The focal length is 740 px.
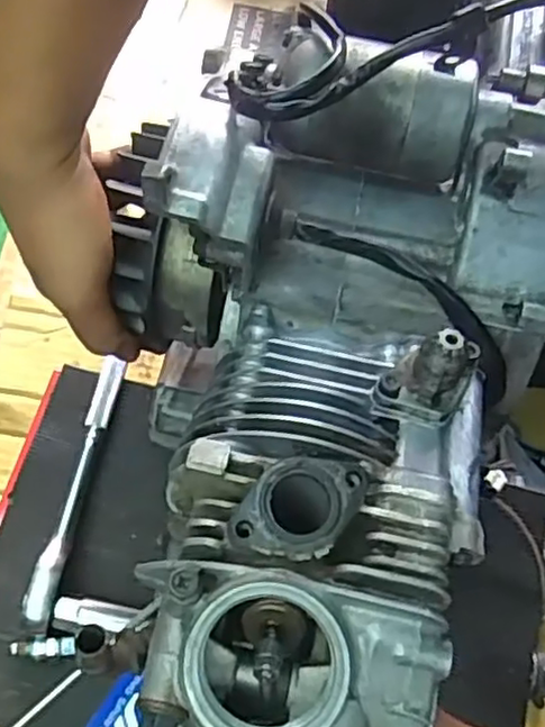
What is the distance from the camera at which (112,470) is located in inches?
19.72

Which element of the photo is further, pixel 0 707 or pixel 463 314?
pixel 0 707

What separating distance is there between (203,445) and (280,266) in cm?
10.6

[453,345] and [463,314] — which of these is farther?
[463,314]

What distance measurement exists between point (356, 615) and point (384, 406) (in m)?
0.090

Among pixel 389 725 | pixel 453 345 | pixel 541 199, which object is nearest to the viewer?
pixel 389 725

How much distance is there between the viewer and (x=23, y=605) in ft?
1.489

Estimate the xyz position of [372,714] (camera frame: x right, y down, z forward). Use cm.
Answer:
(3.4, 11.9, 26.1)

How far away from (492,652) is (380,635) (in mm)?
268

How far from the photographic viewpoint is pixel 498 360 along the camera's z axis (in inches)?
13.89

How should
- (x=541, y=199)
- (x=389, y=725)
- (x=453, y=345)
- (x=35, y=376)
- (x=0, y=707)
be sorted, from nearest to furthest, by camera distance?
1. (x=389, y=725)
2. (x=453, y=345)
3. (x=541, y=199)
4. (x=0, y=707)
5. (x=35, y=376)

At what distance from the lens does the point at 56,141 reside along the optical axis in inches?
12.56

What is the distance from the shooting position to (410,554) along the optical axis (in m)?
0.282

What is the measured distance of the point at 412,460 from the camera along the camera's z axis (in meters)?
0.309

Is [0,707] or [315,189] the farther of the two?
[0,707]

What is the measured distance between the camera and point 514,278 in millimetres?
345

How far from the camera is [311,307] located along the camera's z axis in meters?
0.347

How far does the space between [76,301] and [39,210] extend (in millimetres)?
47

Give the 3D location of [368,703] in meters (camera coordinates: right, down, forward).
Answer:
(0.033, 0.116, 0.261)

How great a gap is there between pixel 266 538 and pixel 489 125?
219 mm

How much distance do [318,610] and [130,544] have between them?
258 millimetres

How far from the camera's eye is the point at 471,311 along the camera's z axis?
1.141ft

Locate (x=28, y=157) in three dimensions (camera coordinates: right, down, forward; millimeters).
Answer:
(-106, -90, 316)
